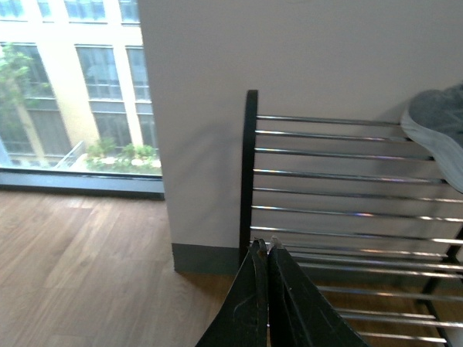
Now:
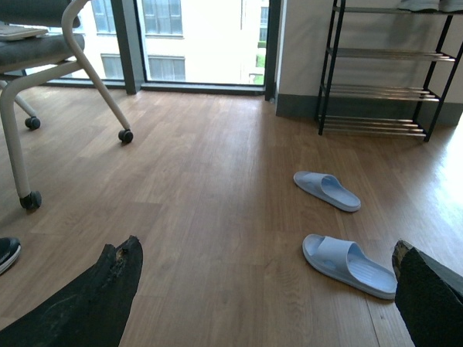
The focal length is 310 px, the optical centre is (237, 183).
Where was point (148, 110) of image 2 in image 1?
hidden
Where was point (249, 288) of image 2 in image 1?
hidden
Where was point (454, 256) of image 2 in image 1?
hidden
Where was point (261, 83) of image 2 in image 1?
hidden
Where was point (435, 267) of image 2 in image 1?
on the gripper
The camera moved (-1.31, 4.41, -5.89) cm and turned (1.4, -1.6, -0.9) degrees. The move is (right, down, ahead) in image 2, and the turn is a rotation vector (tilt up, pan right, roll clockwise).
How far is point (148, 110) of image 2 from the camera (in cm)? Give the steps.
In image 1: hidden, so can't triangulate
Depth ≈ 168.8 cm
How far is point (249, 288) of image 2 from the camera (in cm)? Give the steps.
In image 1: hidden, so can't triangulate
Depth ≈ 68.3 cm
